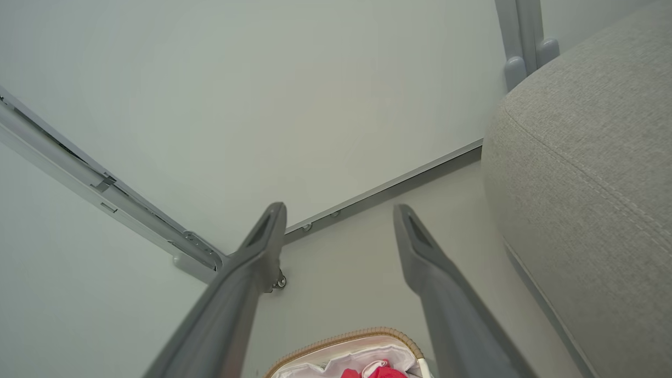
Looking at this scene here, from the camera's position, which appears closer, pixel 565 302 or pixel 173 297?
pixel 565 302

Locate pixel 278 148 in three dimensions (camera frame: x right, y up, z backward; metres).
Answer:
(-0.140, 0.099, -0.657)

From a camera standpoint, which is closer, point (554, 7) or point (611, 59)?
point (611, 59)

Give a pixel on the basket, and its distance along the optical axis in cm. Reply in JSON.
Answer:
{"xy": [336, 343], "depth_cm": 42.8}

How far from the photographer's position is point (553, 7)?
0.492 metres

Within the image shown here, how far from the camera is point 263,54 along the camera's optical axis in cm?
52.5

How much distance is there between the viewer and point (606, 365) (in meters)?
0.238

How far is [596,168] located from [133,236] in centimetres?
83.6

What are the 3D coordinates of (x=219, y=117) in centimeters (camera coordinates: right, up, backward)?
(-26.5, 16.3, -60.2)

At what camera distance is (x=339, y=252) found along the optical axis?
0.761 meters

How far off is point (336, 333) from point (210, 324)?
609 millimetres

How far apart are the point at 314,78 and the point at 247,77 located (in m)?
0.137

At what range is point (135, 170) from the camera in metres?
0.679

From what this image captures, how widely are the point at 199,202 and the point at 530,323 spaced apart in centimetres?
79.4

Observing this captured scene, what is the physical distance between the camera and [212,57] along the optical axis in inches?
20.60

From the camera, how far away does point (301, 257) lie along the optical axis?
0.828 meters

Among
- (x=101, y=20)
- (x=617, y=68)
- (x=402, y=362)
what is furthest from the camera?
(x=101, y=20)

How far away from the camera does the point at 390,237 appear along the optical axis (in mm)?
702
